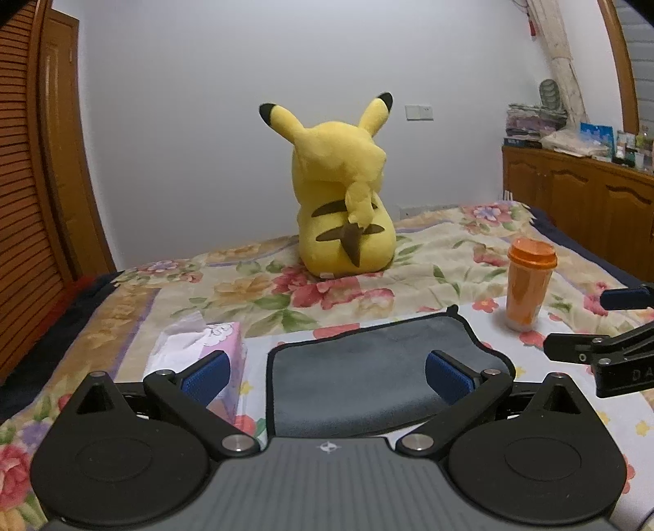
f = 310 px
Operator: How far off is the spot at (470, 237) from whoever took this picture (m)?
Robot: 0.807
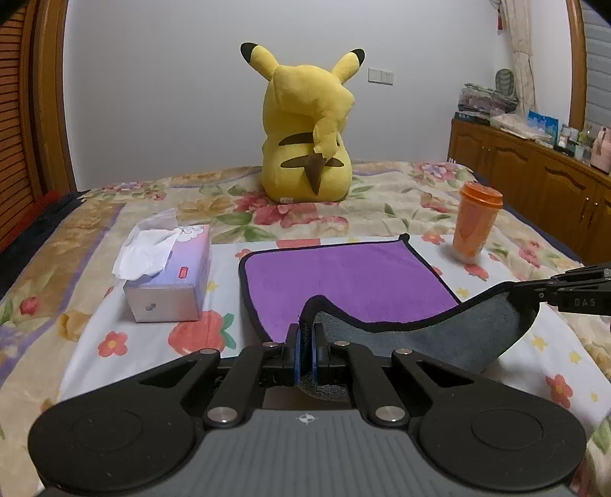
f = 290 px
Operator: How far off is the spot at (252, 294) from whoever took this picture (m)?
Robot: 0.354
